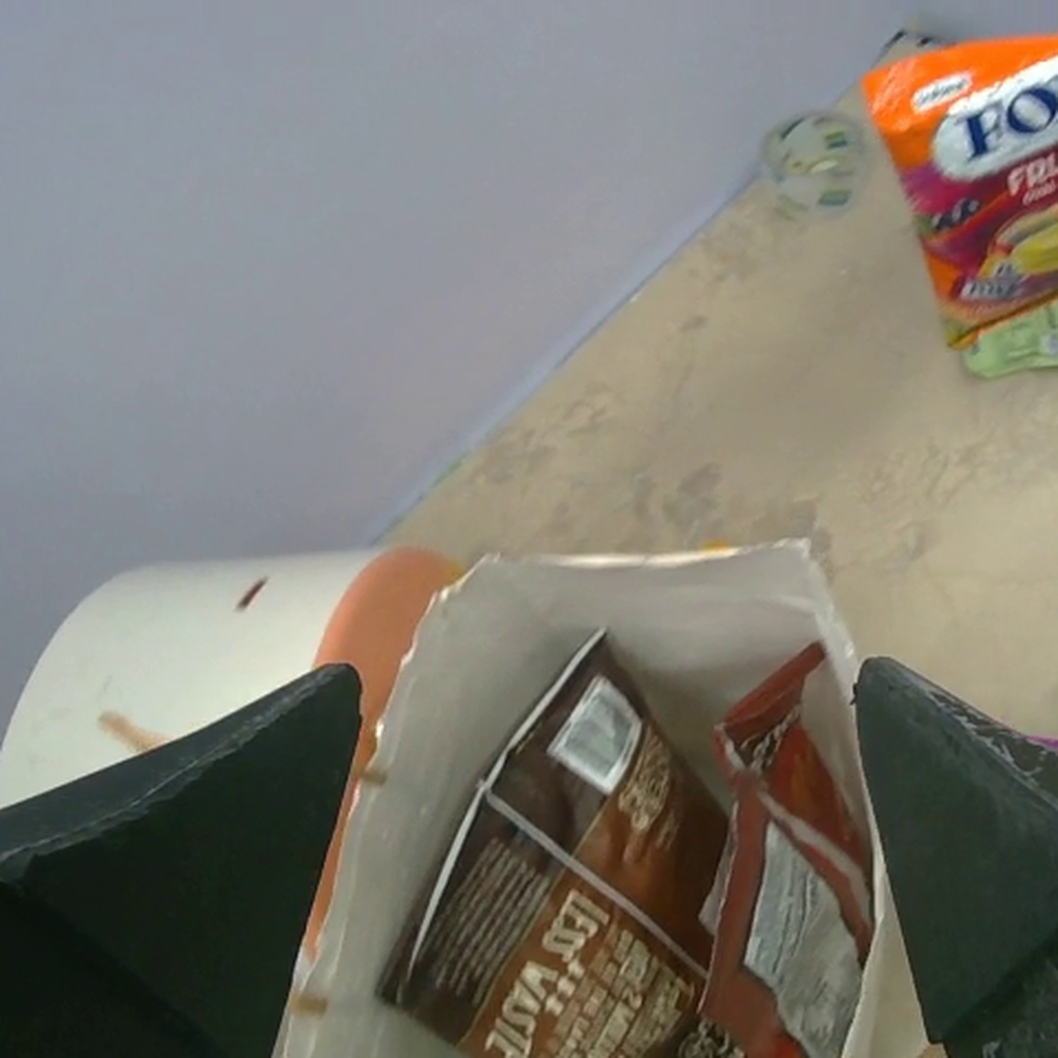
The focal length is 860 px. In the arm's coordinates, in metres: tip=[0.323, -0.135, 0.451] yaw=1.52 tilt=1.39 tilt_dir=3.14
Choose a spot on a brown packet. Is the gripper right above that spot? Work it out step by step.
Brown packet: at (556, 937)
Going straight down, the gripper lands at: (753, 871)
Error right in the image ~ -0.085 m
Error up in the image ~ -0.014 m
Image right, in the arm's axes = (cos(yaw), sin(yaw)) = (cos(1.52), sin(1.52)) = (0.051, 0.999)
Image up, in the arm's axes = (-sin(yaw), cos(yaw)) = (-0.999, 0.051)
Move = error right * image right + error up * image up = -0.085 * (0.051, 0.999) + (-0.014) * (-0.999, 0.051) = (0.010, -0.086) m
Target = tip + move = (0.323, -0.135) + (0.010, -0.086) = (0.333, -0.221) m
Length of the move = sqrt(0.010**2 + (-0.086)**2) = 0.087 m
Lined up (within 0.02 m)? 0.087 >= 0.02, so no
